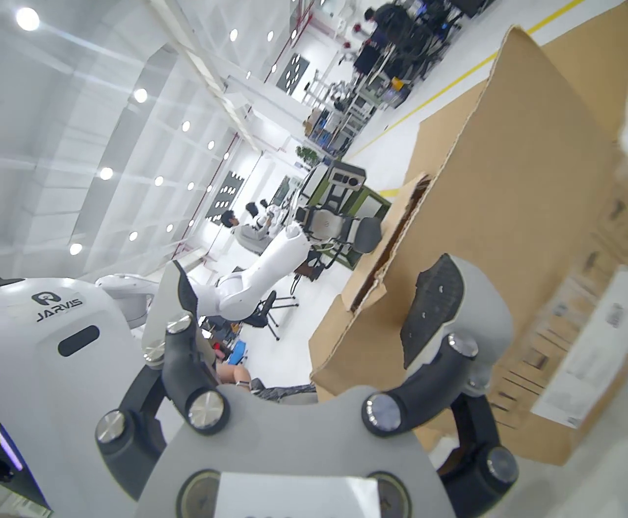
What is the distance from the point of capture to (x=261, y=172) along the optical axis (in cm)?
620.1

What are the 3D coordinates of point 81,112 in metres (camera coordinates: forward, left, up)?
(3.167, 3.224, 2.004)

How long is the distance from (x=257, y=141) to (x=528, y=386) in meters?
6.762

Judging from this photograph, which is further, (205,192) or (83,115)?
(205,192)

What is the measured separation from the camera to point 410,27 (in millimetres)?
3246

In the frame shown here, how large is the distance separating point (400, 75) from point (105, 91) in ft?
15.364

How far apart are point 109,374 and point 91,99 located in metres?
4.673

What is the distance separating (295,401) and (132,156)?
503.2 cm

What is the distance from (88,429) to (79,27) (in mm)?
4658

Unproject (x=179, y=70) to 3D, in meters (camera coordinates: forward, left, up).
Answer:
(4.079, 2.268, 3.276)

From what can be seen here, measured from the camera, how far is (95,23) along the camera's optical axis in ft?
8.908

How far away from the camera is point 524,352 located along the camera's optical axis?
0.501 ft

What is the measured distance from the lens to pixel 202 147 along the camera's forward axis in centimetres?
554.6

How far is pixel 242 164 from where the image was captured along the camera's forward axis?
6.270 metres

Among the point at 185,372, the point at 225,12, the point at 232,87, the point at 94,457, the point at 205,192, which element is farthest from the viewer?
the point at 205,192

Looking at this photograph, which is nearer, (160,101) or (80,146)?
(80,146)

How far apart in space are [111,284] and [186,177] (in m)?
5.859

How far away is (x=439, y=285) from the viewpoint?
0.085 m

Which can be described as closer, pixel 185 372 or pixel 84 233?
pixel 185 372

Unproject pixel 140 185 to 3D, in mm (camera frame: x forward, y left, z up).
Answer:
(4593, 3268, 1291)

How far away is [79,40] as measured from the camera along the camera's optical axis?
2695 millimetres

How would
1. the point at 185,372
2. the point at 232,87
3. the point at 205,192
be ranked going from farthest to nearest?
1. the point at 205,192
2. the point at 232,87
3. the point at 185,372

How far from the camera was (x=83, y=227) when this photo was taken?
401.8 centimetres
